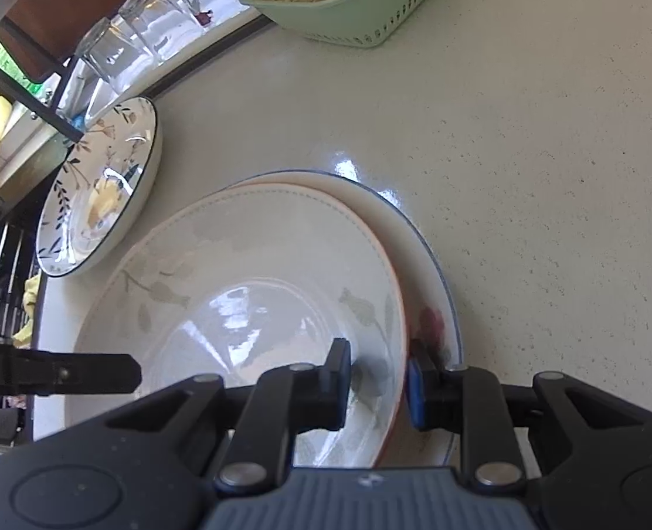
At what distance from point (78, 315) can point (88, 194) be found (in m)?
0.13

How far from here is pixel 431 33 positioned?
25.9 centimetres

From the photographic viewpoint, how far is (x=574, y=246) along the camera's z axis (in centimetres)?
17.1

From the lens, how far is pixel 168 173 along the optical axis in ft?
1.10

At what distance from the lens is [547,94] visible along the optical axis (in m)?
0.20

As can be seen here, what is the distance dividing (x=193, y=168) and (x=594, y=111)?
0.28 m

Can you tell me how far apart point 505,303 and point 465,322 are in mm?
19

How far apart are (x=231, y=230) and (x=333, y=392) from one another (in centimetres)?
12.7

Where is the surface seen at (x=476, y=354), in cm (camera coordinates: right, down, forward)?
(6.4, 3.9, 17.7)

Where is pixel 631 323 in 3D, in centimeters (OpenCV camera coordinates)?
(12.5, 2.6, 14.7)

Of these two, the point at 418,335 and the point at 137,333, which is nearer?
the point at 418,335

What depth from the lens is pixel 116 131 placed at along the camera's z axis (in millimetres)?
396

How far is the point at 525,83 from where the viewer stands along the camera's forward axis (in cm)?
21.1

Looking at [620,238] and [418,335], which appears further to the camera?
[620,238]

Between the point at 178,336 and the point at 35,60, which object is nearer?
the point at 178,336

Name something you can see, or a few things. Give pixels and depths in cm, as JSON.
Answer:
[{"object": "blue-rimmed plate", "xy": [427, 256], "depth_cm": 14.8}]

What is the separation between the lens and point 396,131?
0.24 meters

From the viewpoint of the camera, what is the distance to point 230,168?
0.979 ft
